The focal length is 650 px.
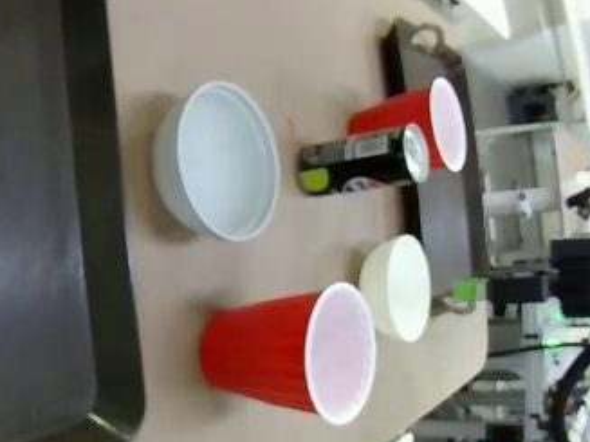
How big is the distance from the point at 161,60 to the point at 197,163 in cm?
8.3

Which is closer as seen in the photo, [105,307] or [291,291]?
[105,307]

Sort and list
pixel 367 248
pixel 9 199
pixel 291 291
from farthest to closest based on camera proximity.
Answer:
pixel 367 248 → pixel 291 291 → pixel 9 199

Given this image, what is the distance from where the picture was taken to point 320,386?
0.46m

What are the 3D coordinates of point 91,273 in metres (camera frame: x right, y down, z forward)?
(-0.127, 0.032, 0.394)

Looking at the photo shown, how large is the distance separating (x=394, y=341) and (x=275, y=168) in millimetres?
359

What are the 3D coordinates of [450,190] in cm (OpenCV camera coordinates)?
(22.8, -4.6, 94.5)

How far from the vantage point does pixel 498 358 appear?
2.42 meters

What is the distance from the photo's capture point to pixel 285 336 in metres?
0.43

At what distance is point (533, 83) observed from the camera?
167.91 inches

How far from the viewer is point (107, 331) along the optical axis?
0.39 metres

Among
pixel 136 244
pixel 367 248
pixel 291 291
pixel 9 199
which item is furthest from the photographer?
pixel 367 248

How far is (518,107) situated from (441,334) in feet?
12.40

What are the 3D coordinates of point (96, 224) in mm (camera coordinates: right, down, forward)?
(-122, 1, 393)

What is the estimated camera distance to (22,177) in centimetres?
36.4

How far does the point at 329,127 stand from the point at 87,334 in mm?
372

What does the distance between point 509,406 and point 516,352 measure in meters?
0.39

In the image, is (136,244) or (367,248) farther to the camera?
(367,248)

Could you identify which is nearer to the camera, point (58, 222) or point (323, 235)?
point (58, 222)

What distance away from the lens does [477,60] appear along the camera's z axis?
4.16m

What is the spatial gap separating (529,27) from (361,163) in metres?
3.92

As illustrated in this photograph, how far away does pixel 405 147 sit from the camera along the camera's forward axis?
545 millimetres

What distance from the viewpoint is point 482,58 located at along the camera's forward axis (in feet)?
13.58
